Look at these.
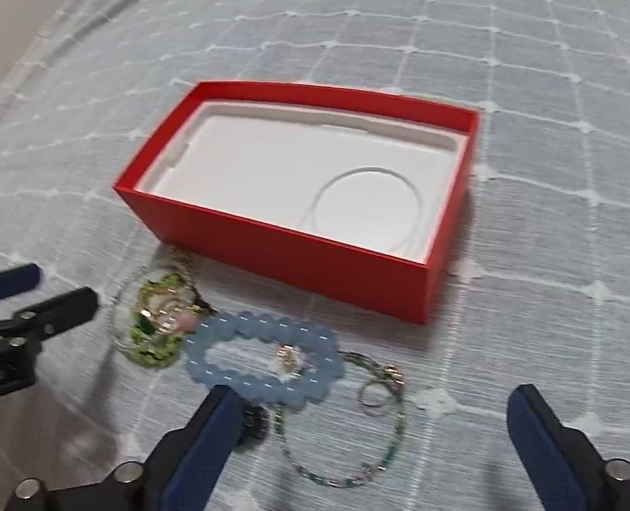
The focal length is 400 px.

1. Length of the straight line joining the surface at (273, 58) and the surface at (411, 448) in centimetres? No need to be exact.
34 cm
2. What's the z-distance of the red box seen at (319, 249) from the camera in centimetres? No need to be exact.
16 cm
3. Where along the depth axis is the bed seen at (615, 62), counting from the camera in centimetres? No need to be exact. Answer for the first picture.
27 cm
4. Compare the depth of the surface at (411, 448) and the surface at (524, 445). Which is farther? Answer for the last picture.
the surface at (411, 448)
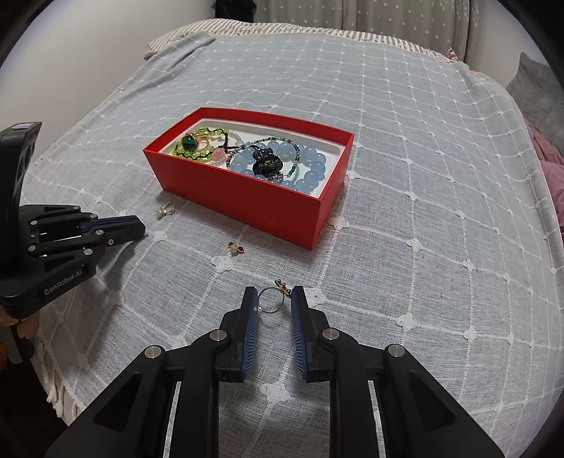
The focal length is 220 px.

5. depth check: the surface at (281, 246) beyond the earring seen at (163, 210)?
no
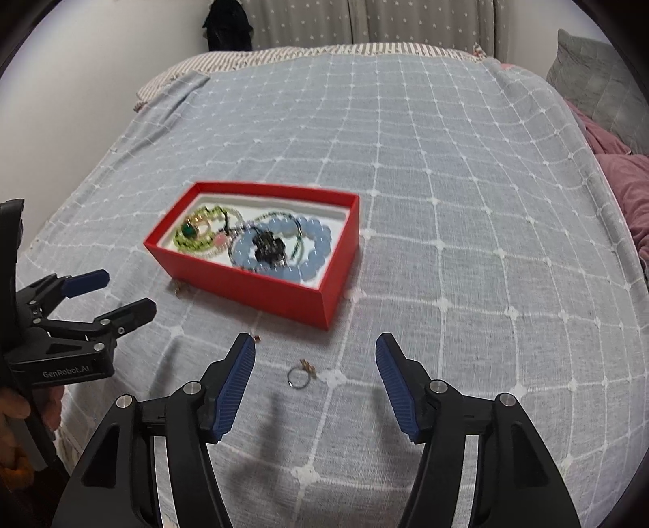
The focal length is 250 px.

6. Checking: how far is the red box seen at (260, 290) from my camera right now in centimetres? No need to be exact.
17 cm
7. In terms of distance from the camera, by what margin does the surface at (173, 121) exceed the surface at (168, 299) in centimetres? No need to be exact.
40 cm
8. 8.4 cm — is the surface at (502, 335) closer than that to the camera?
no
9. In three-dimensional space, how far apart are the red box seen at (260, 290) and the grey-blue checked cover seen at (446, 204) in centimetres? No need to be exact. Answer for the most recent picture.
24 cm
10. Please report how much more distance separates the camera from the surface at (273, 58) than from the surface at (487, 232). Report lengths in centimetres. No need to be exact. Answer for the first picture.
14 cm
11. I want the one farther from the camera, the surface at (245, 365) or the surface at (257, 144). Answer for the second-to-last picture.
the surface at (257, 144)
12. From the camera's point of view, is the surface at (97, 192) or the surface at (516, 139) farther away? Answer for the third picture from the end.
the surface at (97, 192)
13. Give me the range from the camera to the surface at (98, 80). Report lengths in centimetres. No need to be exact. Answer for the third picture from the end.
43 cm
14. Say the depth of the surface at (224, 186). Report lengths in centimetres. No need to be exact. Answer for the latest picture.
23 cm
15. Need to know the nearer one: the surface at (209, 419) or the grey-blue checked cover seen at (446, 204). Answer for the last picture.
the surface at (209, 419)
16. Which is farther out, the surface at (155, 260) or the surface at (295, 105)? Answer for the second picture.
the surface at (295, 105)
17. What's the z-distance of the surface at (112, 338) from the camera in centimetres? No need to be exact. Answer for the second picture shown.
12 cm
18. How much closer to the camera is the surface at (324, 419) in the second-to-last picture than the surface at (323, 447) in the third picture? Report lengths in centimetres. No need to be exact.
4 cm
